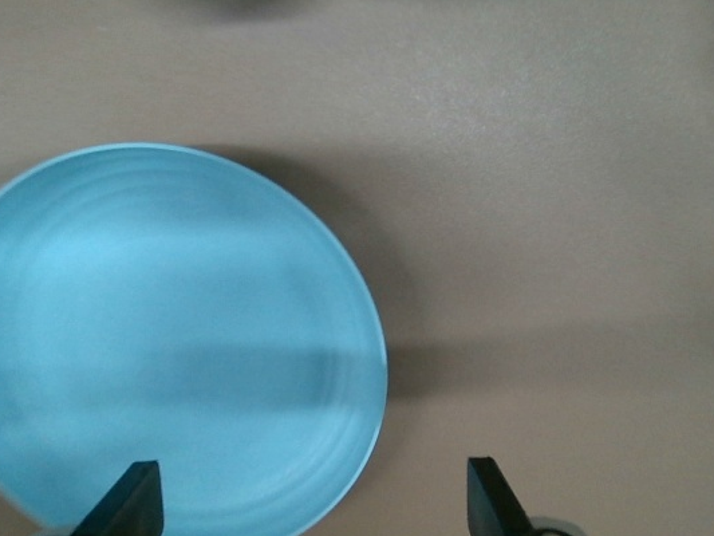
In this image, the depth of the spot at pixel [188, 460] is roughly 25.8 centimetres.
The direct distance between the spot at pixel [592, 345] and the spot at pixel [188, 460] works out to 20.6 centimetres.
The spot at pixel [683, 339] has a depth from the camera of 24.3 centimetres.
A straight line from the spot at pixel [93, 109] to the spot at pixel [46, 300] would be 9.2 centimetres long.
